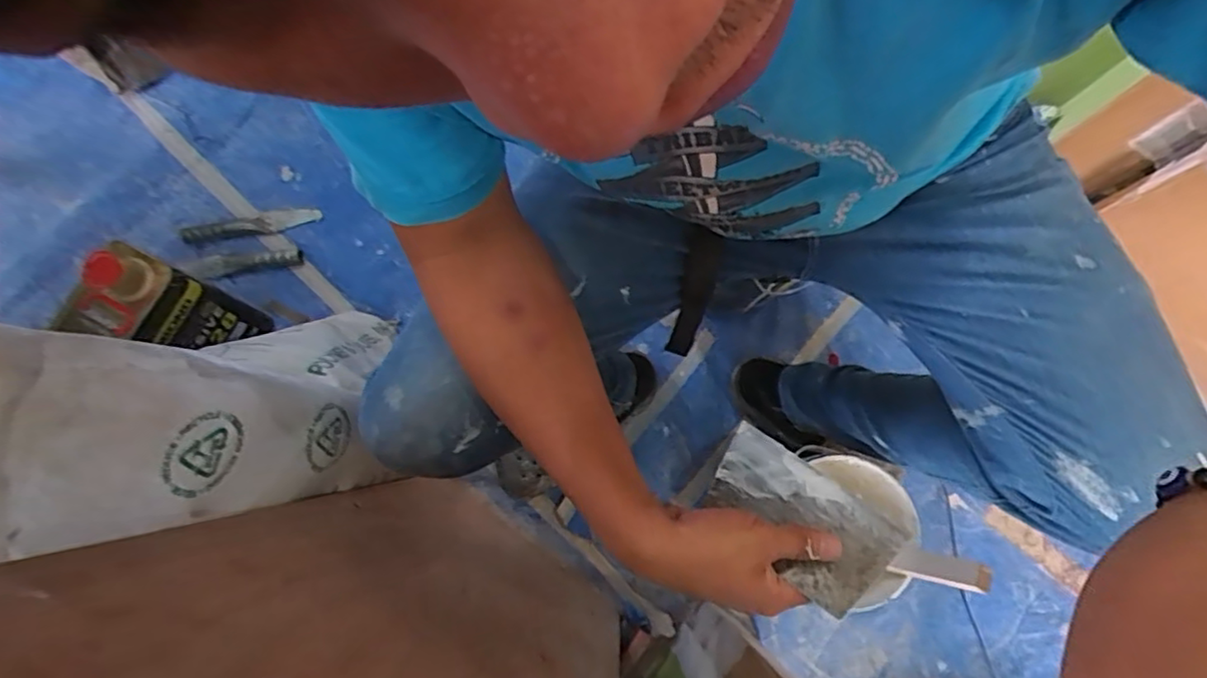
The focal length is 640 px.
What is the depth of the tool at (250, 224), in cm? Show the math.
Edge pixels: (178, 234), (323, 215)
True size across the line of sight ≈ 22.8 cm
Size in pixels = √((323 - 178)² + (234 - 215)²) = 146 px
Distance = focal length × true size / size in pixels = 640 × 22.8 / 146 = 99.9 cm
